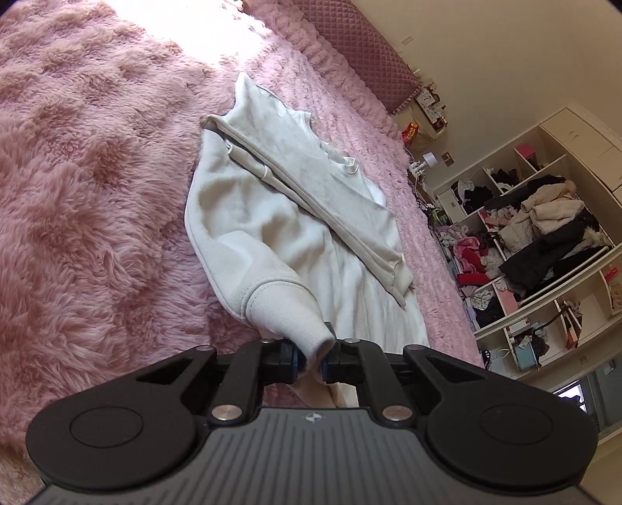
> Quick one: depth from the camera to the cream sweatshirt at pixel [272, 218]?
310mm.
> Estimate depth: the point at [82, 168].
155mm.
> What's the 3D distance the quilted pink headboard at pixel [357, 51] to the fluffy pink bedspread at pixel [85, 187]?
2148mm.
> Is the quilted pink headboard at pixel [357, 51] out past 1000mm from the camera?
Yes.
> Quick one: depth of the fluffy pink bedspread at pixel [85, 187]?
154mm.
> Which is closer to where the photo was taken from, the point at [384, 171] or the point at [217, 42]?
The point at [217, 42].
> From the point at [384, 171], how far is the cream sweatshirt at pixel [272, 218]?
925mm.
